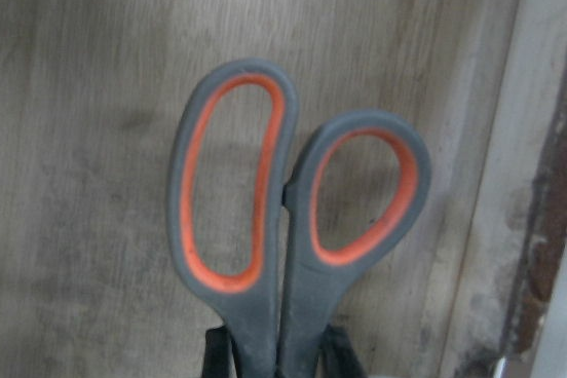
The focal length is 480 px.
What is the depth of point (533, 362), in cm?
16.3
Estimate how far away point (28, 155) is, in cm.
18.9
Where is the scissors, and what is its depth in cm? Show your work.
Position in the image: (275, 354)
Edges: (167, 183), (349, 286)
Apparent size = √((349 - 167)² + (286 - 183)²) = 209 px
Real size ≈ 6.3 cm
Distance = focal length × real size / apparent size = 480 × 6.3 / 209 = 14.5 cm
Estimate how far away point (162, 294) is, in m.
0.20
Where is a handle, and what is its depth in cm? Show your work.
Position in the image: (243, 298)
Edges: (168, 222), (276, 232)
Apparent size = √((276 - 168)² + (232 - 222)²) = 108 px
Real size ≈ 3.2 cm
Distance = focal length × real size / apparent size = 480 × 3.2 / 108 = 14.2 cm
